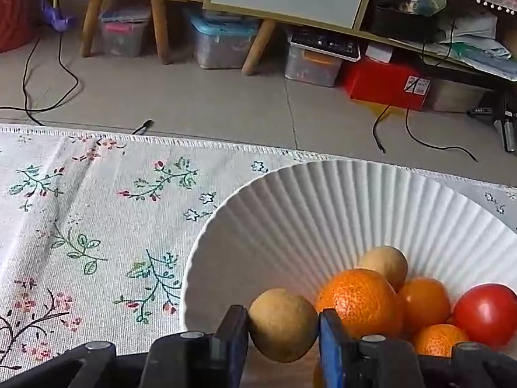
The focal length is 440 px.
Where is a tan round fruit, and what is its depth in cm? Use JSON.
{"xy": [282, 324], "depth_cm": 13.6}
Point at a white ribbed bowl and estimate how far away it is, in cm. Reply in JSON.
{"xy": [353, 203], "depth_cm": 24.4}
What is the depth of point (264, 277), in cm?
19.8
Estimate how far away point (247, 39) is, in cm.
104.6
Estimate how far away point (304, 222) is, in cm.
22.6
